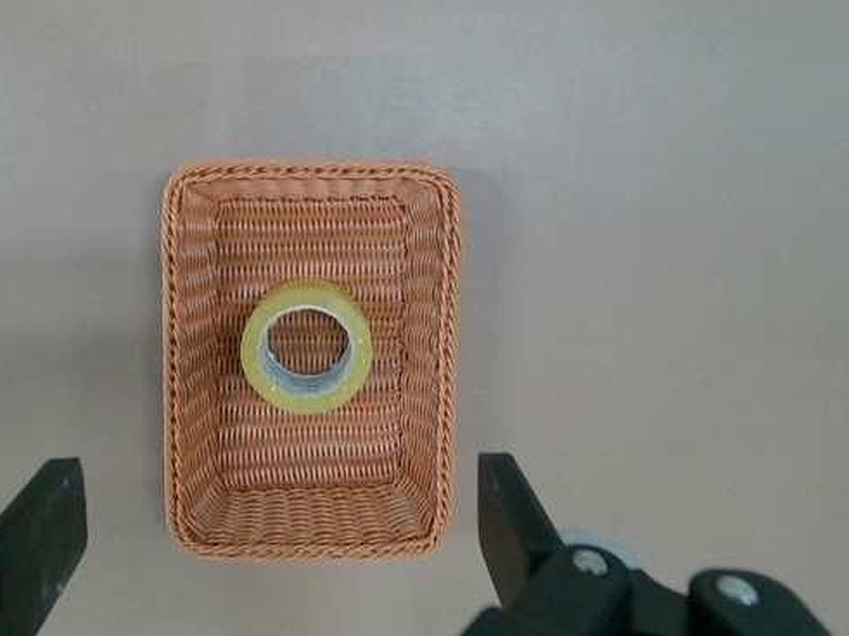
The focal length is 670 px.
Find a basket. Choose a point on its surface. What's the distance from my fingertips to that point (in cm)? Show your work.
Where the fingertips would meet: at (281, 467), depth ≈ 16.4 cm
Basket: at (265, 481), depth ≈ 62.7 cm
Forward = object depth − fingertip depth = 62.7 − 16.4 = 46.3 cm
Right of the fingertips ≈ -4.6 cm
Down from the fingertips ≈ 18.2 cm
Straight-line distance = √(forward² + right² + down²) = √(46.3² + (-4.6)² + 18.2²) = 50.0 cm
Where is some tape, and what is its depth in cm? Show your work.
Pixel: (289, 389)
Edges: (306, 280), (306, 412)
Size in the image = 412 − 280 = 132 px
Real size ≈ 11.4 cm
Depth = focal length × real size ÷ size in the image = 670 × 11.4 ÷ 132 = 57.9 cm
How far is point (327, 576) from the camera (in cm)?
63.6
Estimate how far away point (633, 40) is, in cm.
59.5
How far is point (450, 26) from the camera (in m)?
0.594
